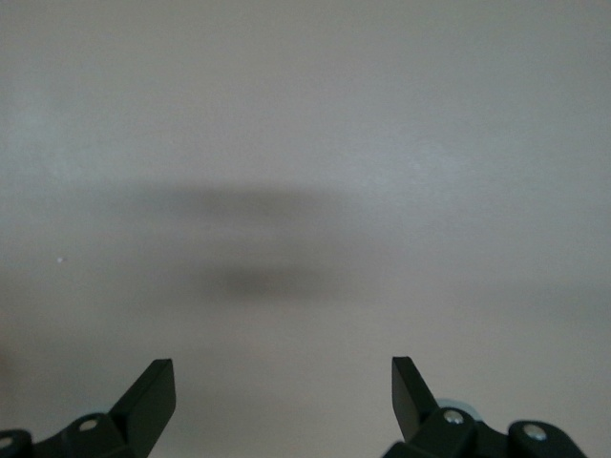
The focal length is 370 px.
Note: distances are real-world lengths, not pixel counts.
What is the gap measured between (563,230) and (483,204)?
0.271 feet

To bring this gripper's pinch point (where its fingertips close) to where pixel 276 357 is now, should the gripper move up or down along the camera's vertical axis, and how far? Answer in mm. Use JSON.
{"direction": "down", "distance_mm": 76}

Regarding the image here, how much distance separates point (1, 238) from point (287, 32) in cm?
37.5

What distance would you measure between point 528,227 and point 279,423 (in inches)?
13.05

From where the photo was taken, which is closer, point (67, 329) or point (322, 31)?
point (322, 31)

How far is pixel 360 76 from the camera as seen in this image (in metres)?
0.35

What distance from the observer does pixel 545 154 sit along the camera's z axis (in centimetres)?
35.1

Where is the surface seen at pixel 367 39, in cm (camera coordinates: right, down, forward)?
(5.6, -18.2, 34.9)

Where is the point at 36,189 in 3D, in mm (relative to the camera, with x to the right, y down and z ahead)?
(-289, -44, 390)

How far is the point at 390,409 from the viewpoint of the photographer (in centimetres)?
39.4

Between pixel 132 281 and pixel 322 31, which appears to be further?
pixel 132 281

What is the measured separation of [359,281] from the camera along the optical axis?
379 mm

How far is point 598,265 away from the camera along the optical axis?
0.36 metres

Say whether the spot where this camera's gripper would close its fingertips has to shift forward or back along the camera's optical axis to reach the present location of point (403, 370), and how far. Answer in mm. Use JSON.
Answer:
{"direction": "back", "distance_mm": 30}

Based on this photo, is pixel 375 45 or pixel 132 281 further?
pixel 132 281

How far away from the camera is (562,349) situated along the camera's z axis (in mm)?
373

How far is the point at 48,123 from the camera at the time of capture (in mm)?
380

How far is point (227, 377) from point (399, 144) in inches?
11.99

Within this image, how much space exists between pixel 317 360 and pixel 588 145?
13.40 inches

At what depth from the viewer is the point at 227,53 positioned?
35.9cm

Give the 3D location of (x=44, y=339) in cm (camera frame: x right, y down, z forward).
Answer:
(-29.6, 12.2, 41.1)

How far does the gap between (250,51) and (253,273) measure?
0.725 ft

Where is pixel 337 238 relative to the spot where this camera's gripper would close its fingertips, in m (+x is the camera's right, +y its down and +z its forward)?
(0.041, -0.052, 0.211)

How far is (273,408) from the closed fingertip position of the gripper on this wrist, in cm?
27.6

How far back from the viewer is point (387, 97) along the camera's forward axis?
35.4 cm
